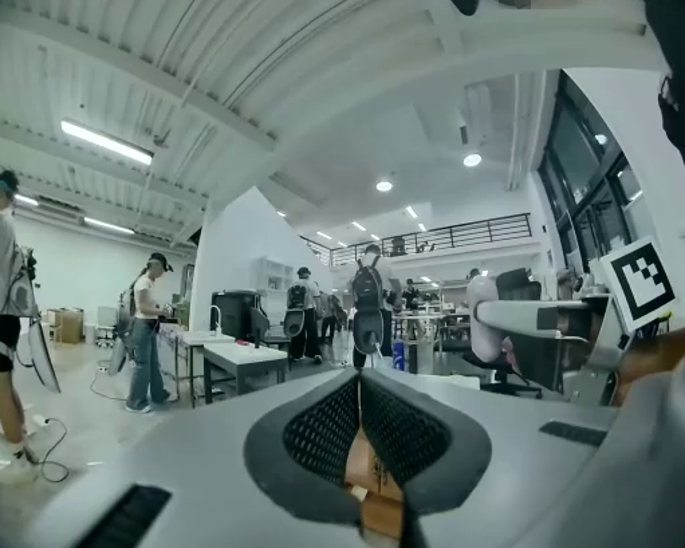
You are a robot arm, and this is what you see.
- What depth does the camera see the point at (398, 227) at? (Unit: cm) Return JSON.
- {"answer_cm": 727.8}
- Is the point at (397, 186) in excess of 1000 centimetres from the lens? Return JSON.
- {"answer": false}
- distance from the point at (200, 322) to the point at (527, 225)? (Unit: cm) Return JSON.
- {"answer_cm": 797.7}
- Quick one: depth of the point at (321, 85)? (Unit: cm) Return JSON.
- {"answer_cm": 125.0}
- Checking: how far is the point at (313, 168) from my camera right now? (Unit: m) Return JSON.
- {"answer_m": 5.887}
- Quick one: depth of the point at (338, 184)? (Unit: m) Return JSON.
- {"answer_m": 6.661}
